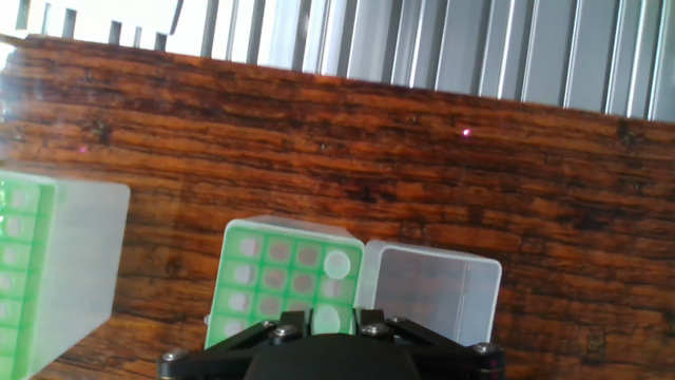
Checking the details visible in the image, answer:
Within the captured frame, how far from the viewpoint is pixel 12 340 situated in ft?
0.93

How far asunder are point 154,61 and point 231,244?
21.7 centimetres

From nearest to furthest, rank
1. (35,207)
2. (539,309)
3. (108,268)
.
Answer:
1. (35,207)
2. (108,268)
3. (539,309)

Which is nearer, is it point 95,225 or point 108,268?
point 95,225

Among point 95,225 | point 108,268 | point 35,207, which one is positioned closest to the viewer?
point 35,207

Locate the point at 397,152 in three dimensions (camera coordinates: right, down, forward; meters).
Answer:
(0.051, -0.030, 0.427)

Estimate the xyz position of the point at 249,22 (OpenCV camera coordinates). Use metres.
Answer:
(-0.081, -0.145, 0.425)

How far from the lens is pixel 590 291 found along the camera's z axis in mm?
432

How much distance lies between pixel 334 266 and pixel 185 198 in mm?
195

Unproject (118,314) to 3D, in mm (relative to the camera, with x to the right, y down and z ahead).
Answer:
(-194, 112, 418)

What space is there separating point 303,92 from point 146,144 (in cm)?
14.5

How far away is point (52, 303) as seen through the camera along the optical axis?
12.07 inches

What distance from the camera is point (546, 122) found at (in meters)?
0.43

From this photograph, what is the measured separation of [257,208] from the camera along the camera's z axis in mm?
423

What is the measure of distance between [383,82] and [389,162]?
71 mm

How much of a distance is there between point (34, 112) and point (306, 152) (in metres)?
0.24

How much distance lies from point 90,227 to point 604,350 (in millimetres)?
445

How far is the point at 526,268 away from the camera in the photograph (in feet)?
1.41

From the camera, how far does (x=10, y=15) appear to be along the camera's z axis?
0.41 metres

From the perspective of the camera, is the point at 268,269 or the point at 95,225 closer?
the point at 268,269

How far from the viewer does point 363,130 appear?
0.43 m

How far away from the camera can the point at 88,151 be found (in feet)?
1.37

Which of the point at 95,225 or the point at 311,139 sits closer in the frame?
the point at 95,225
